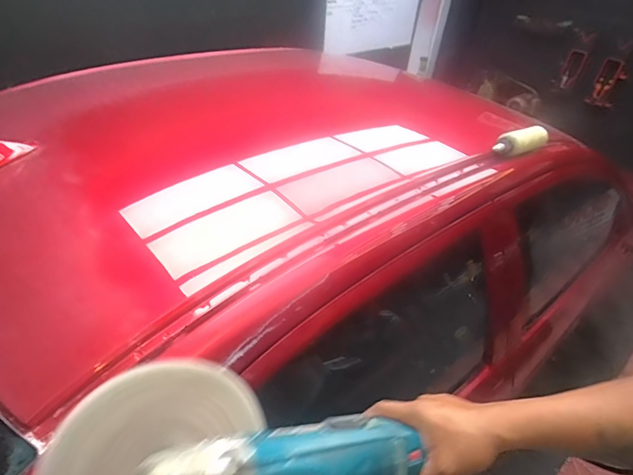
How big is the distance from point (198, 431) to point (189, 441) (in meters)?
0.013

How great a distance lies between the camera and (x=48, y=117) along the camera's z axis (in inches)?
34.31

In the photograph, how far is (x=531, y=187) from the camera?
976 mm

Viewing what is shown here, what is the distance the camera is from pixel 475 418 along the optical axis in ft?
1.421

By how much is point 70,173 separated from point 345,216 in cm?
49.2

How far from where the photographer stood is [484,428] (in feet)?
1.384

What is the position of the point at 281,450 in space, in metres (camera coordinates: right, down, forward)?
(-0.035, 0.209, 0.377)

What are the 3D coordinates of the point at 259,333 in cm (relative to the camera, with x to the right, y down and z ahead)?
(-7.6, 12.8, 51.0)

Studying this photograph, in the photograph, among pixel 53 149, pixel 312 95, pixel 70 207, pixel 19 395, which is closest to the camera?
pixel 19 395

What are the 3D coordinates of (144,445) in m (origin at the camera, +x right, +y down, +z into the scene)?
(-0.180, 0.217, 0.401)

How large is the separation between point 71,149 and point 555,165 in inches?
46.82

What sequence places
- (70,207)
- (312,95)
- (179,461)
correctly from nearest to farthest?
(179,461)
(70,207)
(312,95)

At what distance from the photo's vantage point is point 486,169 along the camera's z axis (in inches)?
34.35

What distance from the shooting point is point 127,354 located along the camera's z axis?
1.536 ft

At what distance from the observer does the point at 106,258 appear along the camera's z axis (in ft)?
1.775

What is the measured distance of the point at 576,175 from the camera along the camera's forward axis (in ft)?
3.724

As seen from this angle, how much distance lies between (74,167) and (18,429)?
1.464 feet

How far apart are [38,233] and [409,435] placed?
1.916 ft

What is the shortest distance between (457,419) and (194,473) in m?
0.285

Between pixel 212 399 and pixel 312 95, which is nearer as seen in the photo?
pixel 212 399

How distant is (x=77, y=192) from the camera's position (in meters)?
0.640

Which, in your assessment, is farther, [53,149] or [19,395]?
[53,149]
